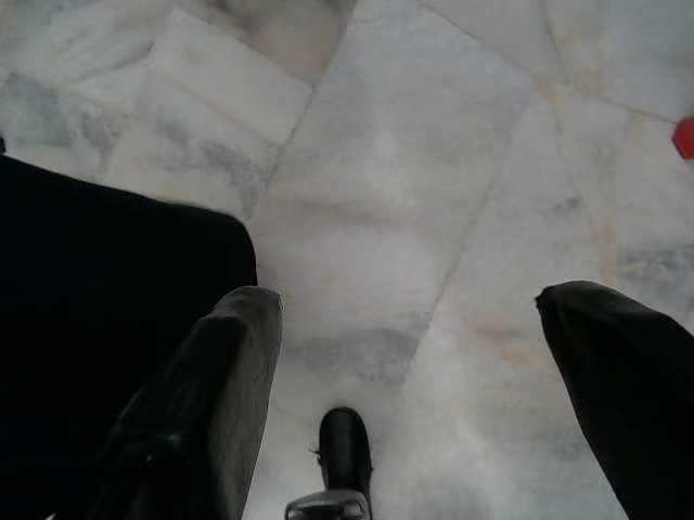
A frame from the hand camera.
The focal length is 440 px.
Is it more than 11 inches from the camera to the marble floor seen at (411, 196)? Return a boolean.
true
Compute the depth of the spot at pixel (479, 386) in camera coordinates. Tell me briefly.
Looks like 25 inches.
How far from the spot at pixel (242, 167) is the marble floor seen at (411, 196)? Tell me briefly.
approx 11 inches
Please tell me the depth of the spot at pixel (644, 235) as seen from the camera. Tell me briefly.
Roughly 25 inches from the viewpoint.
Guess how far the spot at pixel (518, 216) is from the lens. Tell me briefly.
The camera is 26 inches from the spot at pixel (518, 216).
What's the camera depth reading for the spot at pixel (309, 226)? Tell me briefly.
It's about 27 inches away.
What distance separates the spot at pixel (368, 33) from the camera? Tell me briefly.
Around 29 inches.
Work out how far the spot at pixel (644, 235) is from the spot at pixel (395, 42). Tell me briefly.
They're about 19 inches apart.
